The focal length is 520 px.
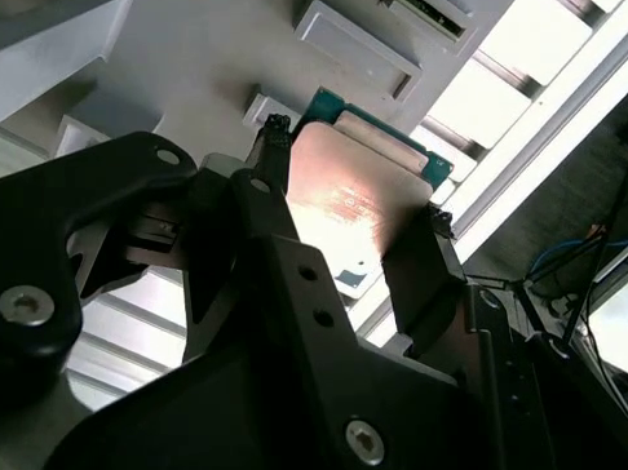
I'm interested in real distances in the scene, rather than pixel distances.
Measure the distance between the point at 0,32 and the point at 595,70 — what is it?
0.246m

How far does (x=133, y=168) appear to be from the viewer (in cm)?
9.8

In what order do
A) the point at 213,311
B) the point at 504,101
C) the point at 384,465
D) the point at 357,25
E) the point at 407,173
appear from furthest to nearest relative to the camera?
the point at 504,101, the point at 357,25, the point at 407,173, the point at 213,311, the point at 384,465

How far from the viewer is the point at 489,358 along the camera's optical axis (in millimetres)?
93

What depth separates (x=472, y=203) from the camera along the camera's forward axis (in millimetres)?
283

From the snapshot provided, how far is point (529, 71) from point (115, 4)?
0.623 feet

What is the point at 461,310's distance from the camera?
0.115 m

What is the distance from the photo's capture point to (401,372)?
0.086m

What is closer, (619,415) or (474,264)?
(619,415)

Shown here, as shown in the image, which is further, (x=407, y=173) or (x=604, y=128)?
(x=604, y=128)

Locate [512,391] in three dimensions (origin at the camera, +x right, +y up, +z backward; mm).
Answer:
(33, -26, -86)

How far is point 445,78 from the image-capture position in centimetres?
23.7

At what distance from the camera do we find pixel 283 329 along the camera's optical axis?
7.4cm

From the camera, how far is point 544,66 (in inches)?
9.51

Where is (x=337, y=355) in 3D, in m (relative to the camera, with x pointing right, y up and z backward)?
(0.003, -0.017, -0.073)

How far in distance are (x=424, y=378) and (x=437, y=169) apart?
2.81 inches

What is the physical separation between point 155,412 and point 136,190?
0.046 meters

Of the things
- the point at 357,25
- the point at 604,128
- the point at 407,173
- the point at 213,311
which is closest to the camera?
the point at 213,311

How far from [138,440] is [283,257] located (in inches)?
1.48

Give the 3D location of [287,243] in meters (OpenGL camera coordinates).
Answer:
(-0.005, -0.001, -0.091)

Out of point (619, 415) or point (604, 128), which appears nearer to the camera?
point (619, 415)

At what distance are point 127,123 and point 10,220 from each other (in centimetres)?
16.8

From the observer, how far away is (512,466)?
0.070 meters
